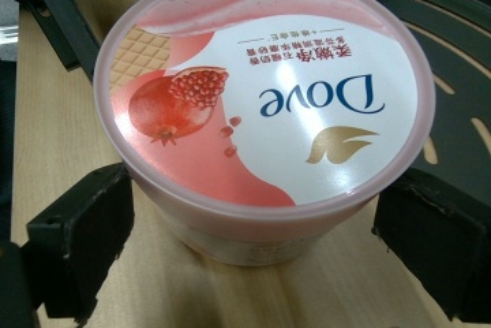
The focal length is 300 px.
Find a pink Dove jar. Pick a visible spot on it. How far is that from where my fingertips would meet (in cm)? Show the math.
Where the fingertips would meet: pixel (248, 181), depth ≈ 11.2 cm
Pink Dove jar: pixel (263, 96), depth ≈ 7.1 cm
Forward = object depth - fingertip depth = 7.1 - 11.2 = -4.1 cm
Right of the fingertips ≈ 0.1 cm
Down from the fingertips ≈ -2.3 cm
Distance = √(forward² + right² + down²) = √((-4.1)² + 0.1² + (-2.3)²) = 4.7 cm
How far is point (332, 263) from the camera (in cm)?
14.2
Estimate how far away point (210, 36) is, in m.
0.079
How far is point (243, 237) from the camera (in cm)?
7.1
